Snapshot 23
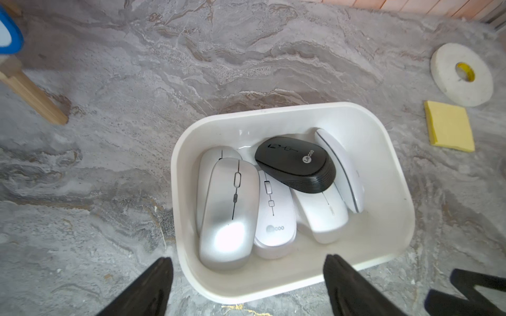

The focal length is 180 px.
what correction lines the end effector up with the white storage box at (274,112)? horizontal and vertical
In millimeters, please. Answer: Right 29 millimeters, up 44 millimeters.
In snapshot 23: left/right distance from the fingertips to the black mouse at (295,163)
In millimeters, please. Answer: Right 52 millimeters.
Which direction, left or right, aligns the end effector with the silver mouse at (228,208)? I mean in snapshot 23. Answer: Left.
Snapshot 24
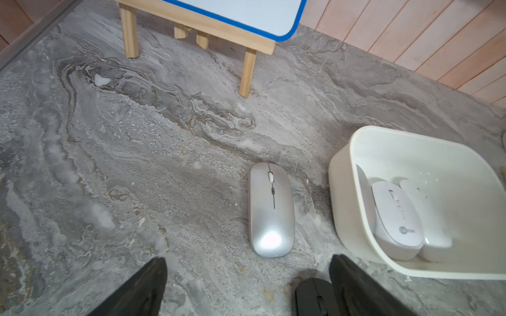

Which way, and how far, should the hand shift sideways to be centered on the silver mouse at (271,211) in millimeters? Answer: Right 26 millimeters.
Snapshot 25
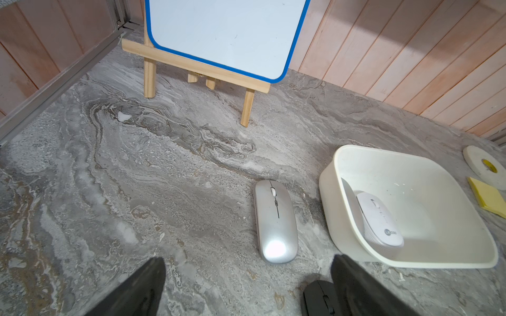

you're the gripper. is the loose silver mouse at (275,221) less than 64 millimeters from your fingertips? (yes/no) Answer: No.
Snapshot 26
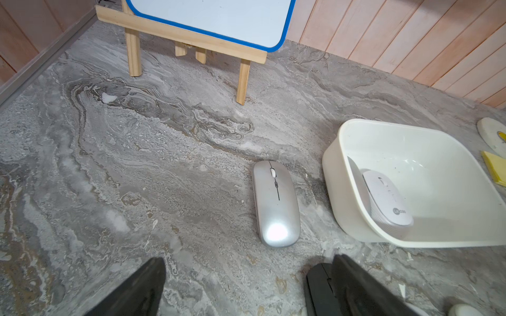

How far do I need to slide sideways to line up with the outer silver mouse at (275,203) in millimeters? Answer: Right 33 millimeters.
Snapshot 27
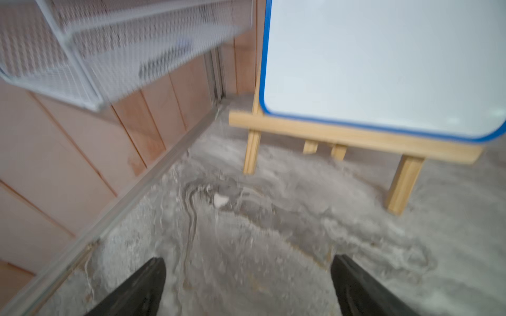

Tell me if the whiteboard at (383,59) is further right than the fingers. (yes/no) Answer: Yes.
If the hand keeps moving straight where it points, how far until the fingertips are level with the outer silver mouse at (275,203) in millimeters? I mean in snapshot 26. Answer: 111 millimeters.
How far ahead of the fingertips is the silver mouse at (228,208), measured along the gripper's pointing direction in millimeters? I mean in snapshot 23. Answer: 85 millimeters.
